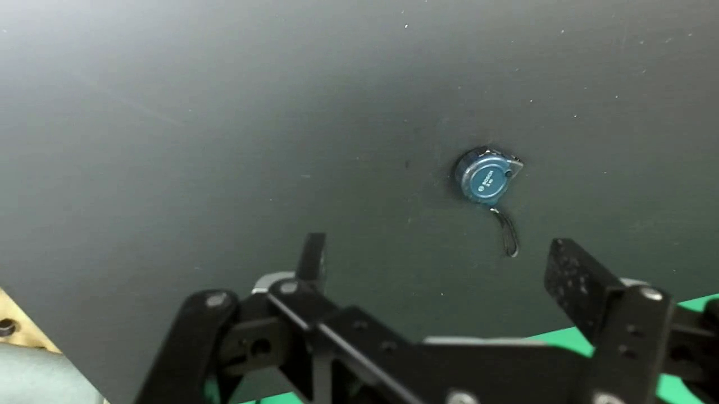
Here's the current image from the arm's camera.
<question>What distance is there between pixel (83, 82) and pixel (400, 383)? Answer in cm. Just the number.</question>
<answer>47.3</answer>
<question>From where the camera sits, does pixel (546, 156) lie nearer than pixel (400, 383)?</question>
<answer>no</answer>
<question>Which of these two is further from the camera: pixel (579, 262), pixel (83, 82)?</question>
<answer>pixel (83, 82)</answer>
<question>At what distance from the camera does pixel (356, 176) appear? Answer in cm. Just the number.</question>
<answer>48.3</answer>
<question>Find the depth of pixel (429, 333). Answer in cm. Just the number.</question>
<answer>62.3</answer>
<question>What's the depth of pixel (328, 21) in this frame? Answer in cm. Just the number.</question>
<answer>39.9</answer>
